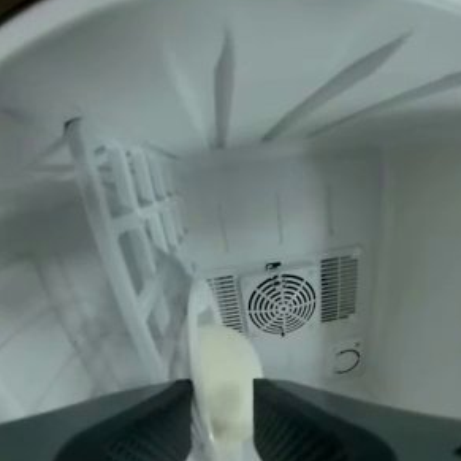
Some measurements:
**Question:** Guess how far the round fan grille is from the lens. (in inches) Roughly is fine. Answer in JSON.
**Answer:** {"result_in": 10}

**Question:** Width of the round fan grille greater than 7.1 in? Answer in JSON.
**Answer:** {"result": false}

